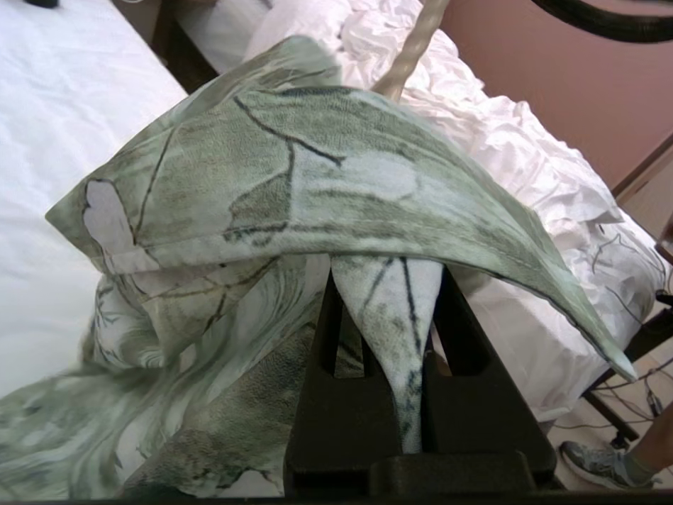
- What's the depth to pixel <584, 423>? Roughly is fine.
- I'd say 1.71 m.
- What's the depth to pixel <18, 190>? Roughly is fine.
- I'd say 0.52 m.
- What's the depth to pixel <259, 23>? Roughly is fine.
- I'd say 1.40 m.
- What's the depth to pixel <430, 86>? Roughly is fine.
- I'd say 1.26 m.
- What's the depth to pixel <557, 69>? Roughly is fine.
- I'd say 2.31 m.
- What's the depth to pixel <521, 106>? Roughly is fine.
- I'd say 1.48 m.
